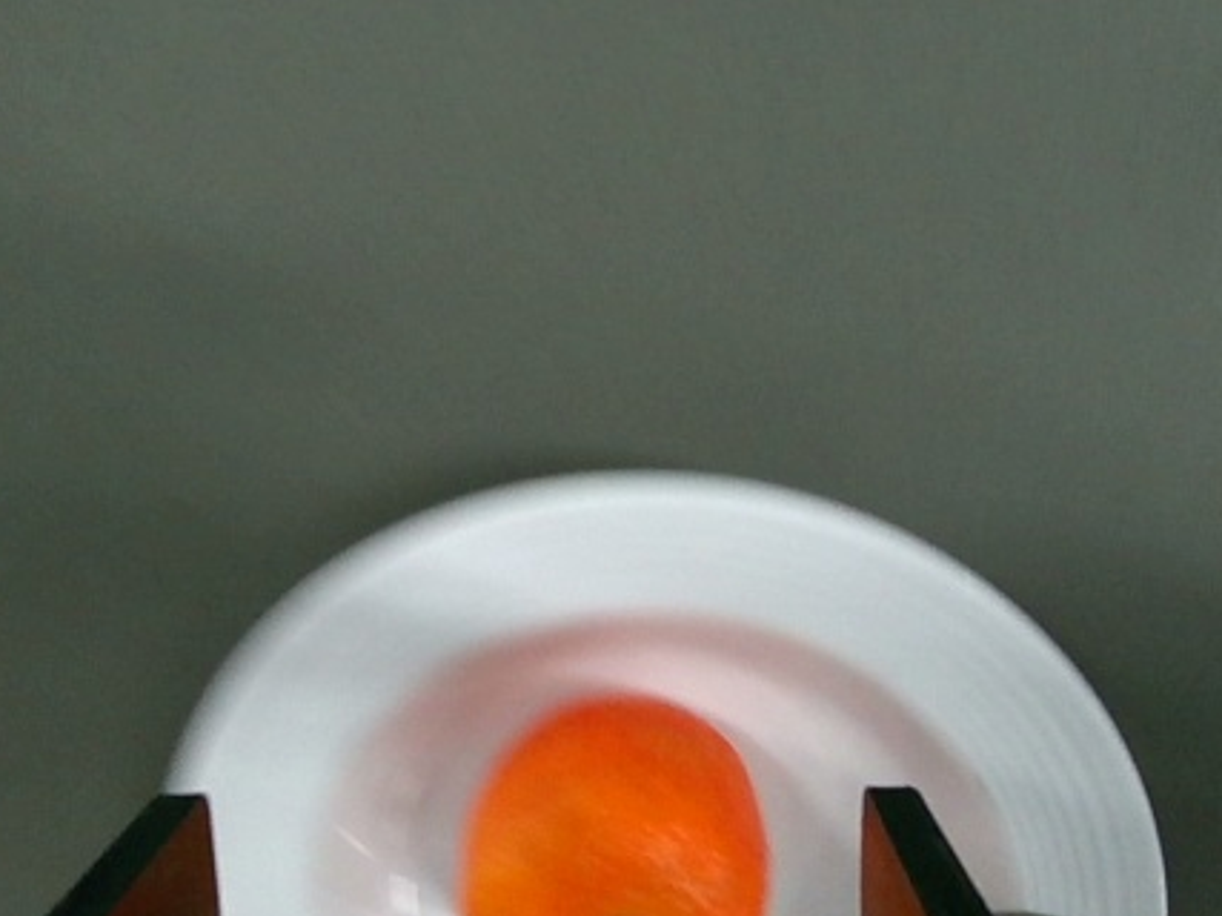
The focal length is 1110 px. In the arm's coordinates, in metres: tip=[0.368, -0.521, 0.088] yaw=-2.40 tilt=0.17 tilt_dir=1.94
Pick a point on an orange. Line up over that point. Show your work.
Orange: pixel (613, 845)
Spot straight below the gripper: (586, 647)
Error right in the picture ≈ 0.007 m
Error up in the picture ≈ -0.023 m
Picture right, in the arm's axes = (cos(yaw), sin(yaw)) = (cos(-2.40), sin(-2.40)) = (-0.737, -0.675)
Picture up, in the arm's axes = (-sin(yaw), cos(yaw)) = (0.675, -0.737)
Move = error right × picture right + error up × picture up = 0.007 × (-0.737, -0.675) + (-0.023) × (0.675, -0.737) = (-0.021, 0.012) m
Goal = tip + move = (0.368, -0.521) + (-0.021, 0.012) = (0.347, -0.509) m
Length of the move = √((-0.021)² + 0.012²) = 0.024 m
Lined up already (within 0.02 m)? 0.024 ≥ 0.02, so no
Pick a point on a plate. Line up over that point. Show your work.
Plate: pixel (842, 648)
Spot straight below the gripper: (586, 647)
Error right in the picture ≈ 0.054 m
Error up in the picture ≈ 0.001 m
Picture right, in the arm's axes = (cos(yaw), sin(yaw)) = (cos(-2.40), sin(-2.40)) = (-0.737, -0.675)
Picture up, in the arm's axes = (-sin(yaw), cos(yaw)) = (0.675, -0.737)
Move = error right × picture right + error up × picture up = 0.054 × (-0.737, -0.675) + 0.001 × (0.675, -0.737) = (-0.039, -0.037) m
Goal = tip + move = (0.368, -0.521) + (-0.039, -0.037) = (0.329, -0.558) m
Length of the move = √((-0.039)² + (-0.037)²) = 0.054 m
Lined up already (within 0.02 m)? 0.054 ≥ 0.02, so no
